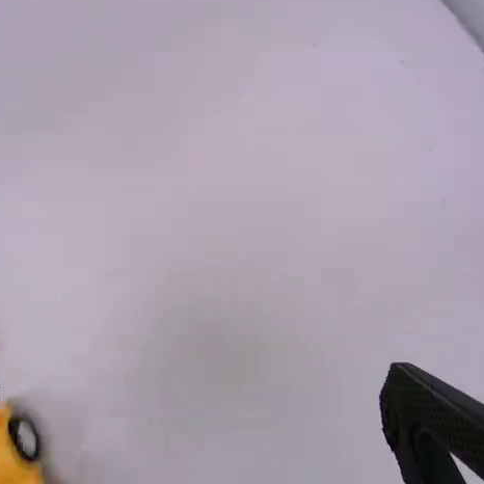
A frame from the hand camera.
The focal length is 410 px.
* **fingers to the dark wheel forward along the gripper's pointing direction (meters):** 0.092
* **sideways move to the dark wheel (meters):** left: 0.098
* **Up/down (gripper camera) from the tool axis to the dark wheel:** down
